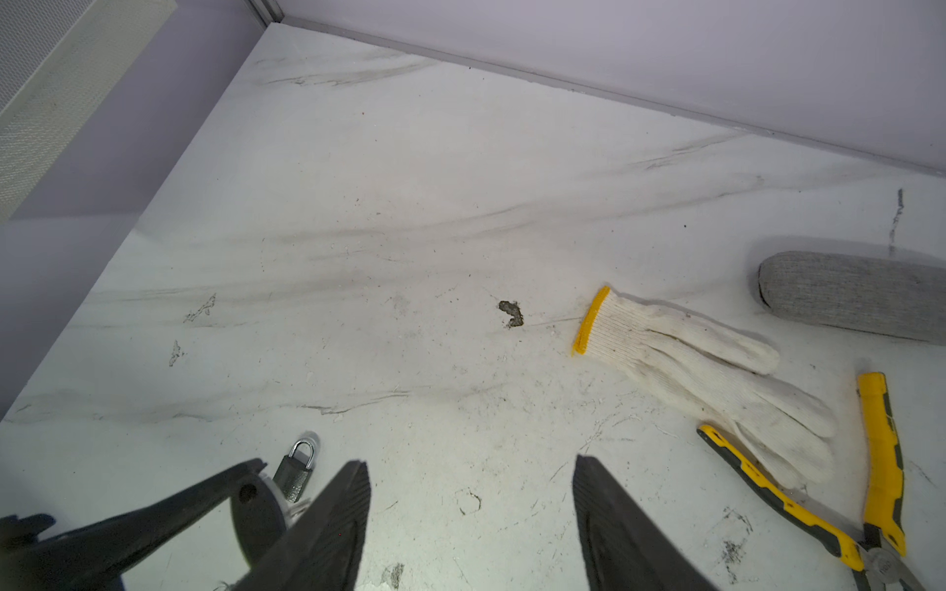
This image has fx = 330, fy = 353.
Q: Without moving the black padlock at pixel (293, 473), would the gripper need to be moved left to get in line with it? (yes/no)
A: Yes.
Q: Which is positioned farther from the gripper's fingertips, the grey fabric roll at pixel (823, 288) or the white glove at pixel (671, 347)?
A: The grey fabric roll.
Q: Does the black padlock at pixel (293, 473) need to move down or up in the image so that it reaches the grey fabric roll at pixel (823, 288)?
A: Up.
